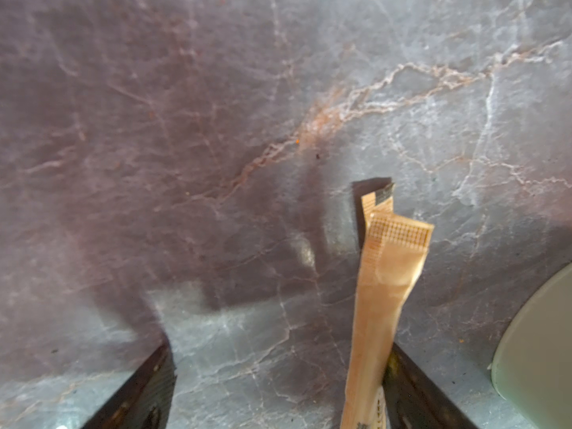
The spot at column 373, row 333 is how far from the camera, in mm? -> Close to 90 mm.
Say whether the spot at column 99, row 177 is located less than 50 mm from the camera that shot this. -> no
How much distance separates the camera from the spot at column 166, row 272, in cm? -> Close to 8.4 cm.
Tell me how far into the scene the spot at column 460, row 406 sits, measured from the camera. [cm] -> 16.5 cm, roughly.
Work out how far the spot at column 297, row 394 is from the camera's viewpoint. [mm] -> It's roughly 122 mm from the lens.
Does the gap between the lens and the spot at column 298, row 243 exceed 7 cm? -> yes
